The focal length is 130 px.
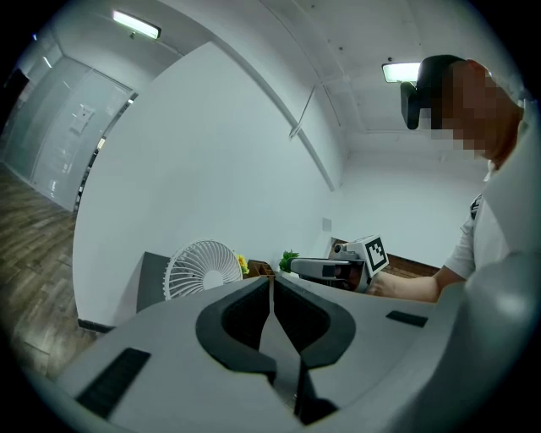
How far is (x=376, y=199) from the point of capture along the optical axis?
1505 mm

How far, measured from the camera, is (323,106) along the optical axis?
48.94 inches

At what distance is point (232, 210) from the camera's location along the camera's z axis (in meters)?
0.83

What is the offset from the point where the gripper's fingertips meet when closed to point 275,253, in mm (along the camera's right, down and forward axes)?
(59, 329, 1108)

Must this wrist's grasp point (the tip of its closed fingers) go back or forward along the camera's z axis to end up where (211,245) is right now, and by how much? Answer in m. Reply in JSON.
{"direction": "forward", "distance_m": 0.097}

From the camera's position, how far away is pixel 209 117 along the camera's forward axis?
59.0 centimetres

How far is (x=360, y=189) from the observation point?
1.71 metres

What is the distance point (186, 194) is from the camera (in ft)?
2.02

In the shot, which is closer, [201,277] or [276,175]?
[201,277]

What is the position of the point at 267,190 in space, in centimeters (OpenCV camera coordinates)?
(-0.6, -19.0, 100.0)

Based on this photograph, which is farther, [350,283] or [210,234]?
[210,234]

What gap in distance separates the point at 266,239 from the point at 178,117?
106.0 cm

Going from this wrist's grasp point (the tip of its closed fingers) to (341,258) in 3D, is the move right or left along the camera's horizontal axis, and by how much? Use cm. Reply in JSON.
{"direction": "right", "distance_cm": 13.6}

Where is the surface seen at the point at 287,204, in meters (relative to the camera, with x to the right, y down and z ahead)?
(0.186, -0.099, 1.202)

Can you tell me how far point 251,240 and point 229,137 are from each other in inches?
29.68

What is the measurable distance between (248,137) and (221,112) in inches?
9.54

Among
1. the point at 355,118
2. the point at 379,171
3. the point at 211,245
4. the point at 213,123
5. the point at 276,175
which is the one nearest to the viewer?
the point at 211,245

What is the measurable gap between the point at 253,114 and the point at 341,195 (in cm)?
176.1

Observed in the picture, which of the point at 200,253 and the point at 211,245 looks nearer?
the point at 200,253

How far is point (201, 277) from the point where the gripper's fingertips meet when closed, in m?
0.13

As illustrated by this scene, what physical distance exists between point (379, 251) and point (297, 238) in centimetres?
128.1

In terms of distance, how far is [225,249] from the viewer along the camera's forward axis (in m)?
0.23

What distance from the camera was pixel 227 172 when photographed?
0.75m

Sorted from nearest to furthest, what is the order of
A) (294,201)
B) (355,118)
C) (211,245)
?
(211,245) < (294,201) < (355,118)

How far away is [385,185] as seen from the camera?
1.47 meters

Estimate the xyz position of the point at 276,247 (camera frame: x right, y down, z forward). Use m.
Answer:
(0.083, 0.323, 1.222)

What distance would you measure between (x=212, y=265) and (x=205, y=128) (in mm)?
747
